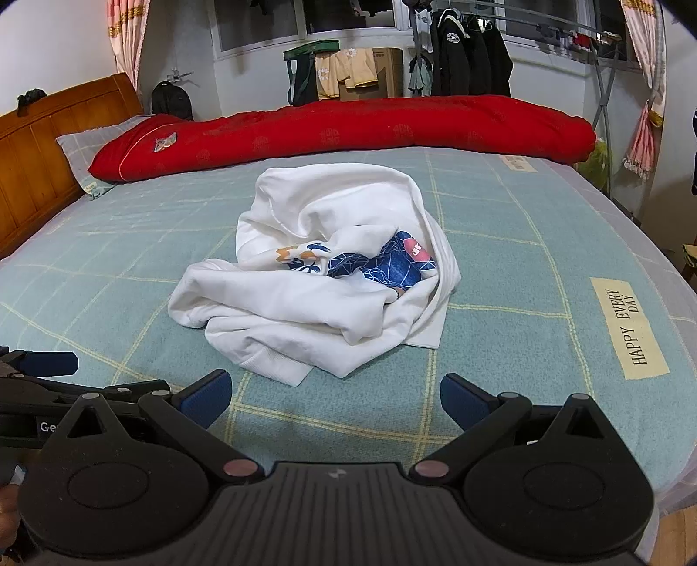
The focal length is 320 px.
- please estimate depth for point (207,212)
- Approximately 57.9 cm.
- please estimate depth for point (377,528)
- Approximately 4.1 cm.
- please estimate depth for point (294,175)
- Approximately 26.5 cm.
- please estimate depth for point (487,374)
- Approximately 25.0 cm.
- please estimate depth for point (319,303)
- Approximately 24.4 cm.
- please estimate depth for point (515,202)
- Approximately 49.7 cm.
